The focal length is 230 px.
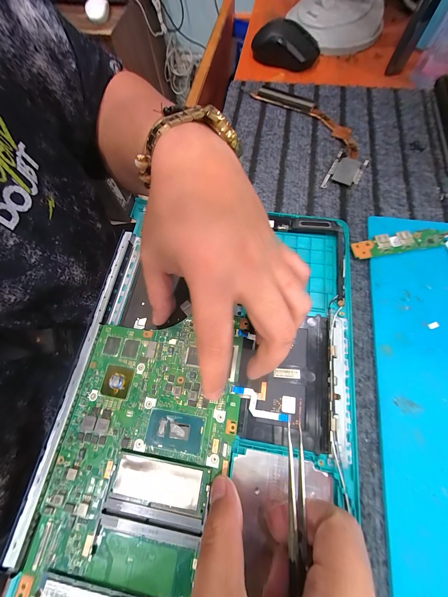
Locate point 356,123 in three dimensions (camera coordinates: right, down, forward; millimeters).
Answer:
(174, -232, 299)

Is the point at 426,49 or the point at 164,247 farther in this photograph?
the point at 426,49

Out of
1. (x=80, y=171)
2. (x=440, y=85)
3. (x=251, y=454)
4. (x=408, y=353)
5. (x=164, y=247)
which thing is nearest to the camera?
(x=164, y=247)

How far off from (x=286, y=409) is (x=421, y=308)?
0.15 m

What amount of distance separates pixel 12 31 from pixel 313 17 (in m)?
0.49

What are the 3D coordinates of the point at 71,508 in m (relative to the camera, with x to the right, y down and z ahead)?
(-0.107, 0.147, 0.158)

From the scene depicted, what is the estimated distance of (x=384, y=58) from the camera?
0.39 meters

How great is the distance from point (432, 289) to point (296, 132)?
0.807ft

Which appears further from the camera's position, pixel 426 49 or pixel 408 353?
pixel 426 49

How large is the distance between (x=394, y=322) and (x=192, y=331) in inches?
7.05

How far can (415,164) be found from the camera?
26.7cm

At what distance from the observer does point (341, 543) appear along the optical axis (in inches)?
4.31

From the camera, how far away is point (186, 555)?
147 millimetres

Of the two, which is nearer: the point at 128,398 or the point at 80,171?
the point at 128,398

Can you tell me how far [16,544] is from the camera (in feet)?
0.50

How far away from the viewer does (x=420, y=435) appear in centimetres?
16.9

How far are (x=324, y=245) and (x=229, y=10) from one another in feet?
2.03

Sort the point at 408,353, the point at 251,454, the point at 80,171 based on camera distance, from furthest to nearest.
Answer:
the point at 80,171, the point at 408,353, the point at 251,454

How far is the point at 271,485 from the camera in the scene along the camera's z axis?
0.16m

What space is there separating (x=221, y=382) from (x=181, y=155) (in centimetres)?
15.1

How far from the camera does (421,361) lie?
0.617 ft

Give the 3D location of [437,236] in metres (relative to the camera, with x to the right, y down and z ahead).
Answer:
(0.211, -0.062, 0.224)

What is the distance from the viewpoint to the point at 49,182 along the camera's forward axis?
19.9cm
